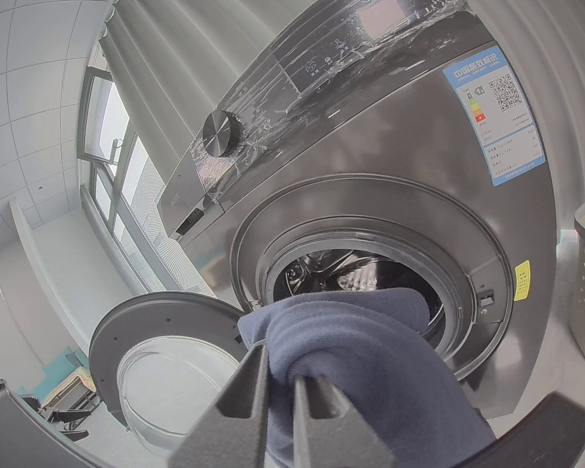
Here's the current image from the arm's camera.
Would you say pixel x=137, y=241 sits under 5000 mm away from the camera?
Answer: yes
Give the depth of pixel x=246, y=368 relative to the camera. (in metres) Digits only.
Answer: 0.068
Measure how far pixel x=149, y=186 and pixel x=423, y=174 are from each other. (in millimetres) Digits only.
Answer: 2326
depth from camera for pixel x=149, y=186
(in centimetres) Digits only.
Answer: 175.8
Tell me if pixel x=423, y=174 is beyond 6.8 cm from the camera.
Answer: yes
